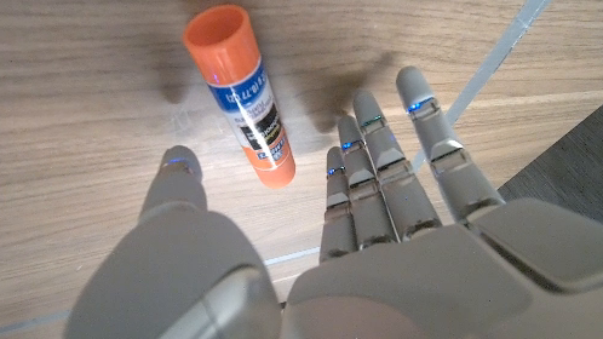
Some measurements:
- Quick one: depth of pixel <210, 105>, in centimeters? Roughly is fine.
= 15
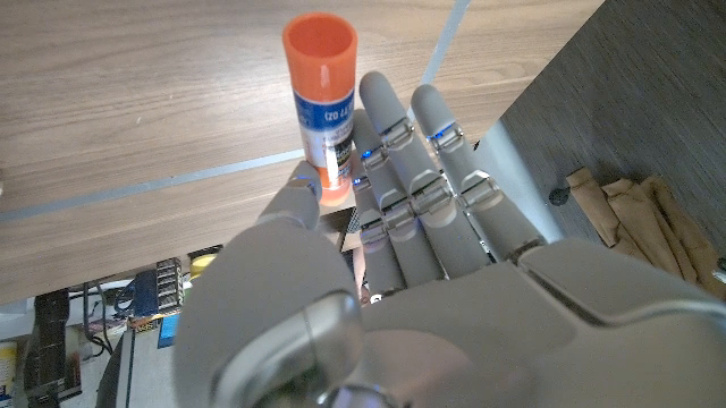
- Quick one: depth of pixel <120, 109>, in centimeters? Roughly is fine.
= 22
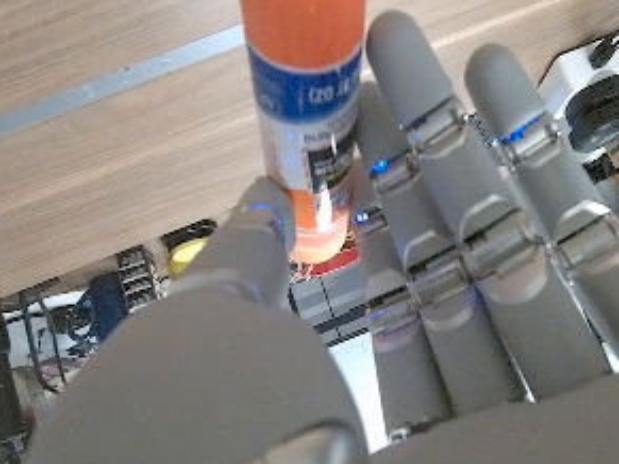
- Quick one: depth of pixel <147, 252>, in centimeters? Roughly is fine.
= 77
